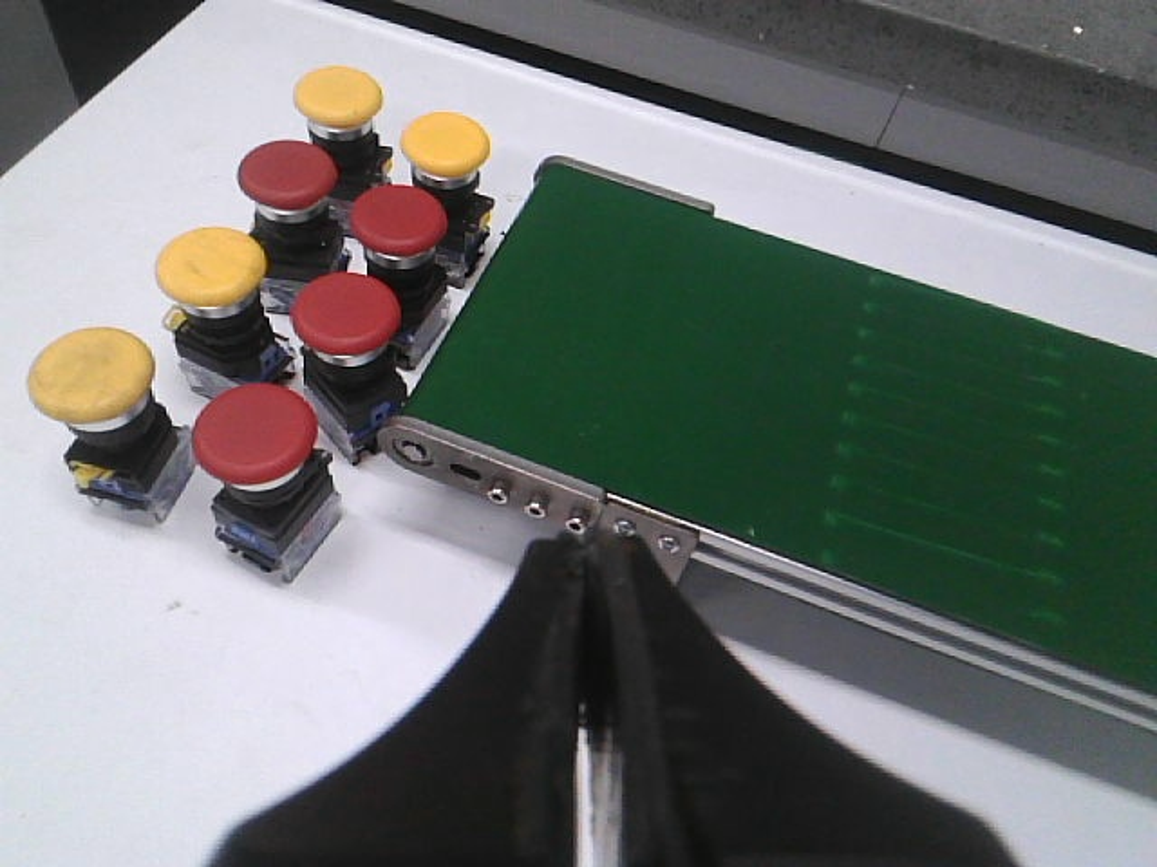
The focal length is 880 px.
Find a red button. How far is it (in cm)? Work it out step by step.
Pixel: (255, 432)
Edges: (194, 434), (315, 434)
Size in pixels = 315 − 194 = 121 px
True size ≈ 3.7 cm
Distance from the camera = focal length × true size / size in pixels = 880 × 3.7 / 121 = 26.9 cm
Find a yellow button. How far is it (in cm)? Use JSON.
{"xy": [91, 374], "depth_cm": 29.2}
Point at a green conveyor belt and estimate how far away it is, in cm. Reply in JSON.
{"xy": [933, 447], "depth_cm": 33.0}
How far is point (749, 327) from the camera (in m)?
0.353
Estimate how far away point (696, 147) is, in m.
0.523
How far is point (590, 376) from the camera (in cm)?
32.6
